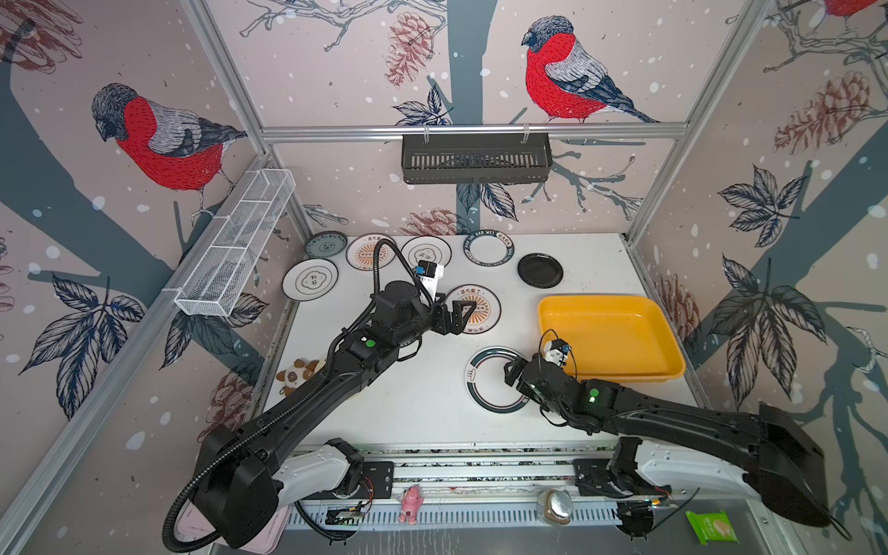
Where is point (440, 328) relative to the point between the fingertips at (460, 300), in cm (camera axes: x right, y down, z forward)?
-4.1, 4.8, -8.7
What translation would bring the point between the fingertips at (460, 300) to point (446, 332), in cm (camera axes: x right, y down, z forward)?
-2.9, 5.4, -9.5
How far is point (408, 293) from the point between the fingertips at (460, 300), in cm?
19.9
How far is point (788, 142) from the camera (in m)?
0.658
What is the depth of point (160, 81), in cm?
66.2
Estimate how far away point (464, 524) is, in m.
0.698
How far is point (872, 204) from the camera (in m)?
0.523
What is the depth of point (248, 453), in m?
0.416
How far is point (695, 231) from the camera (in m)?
0.928
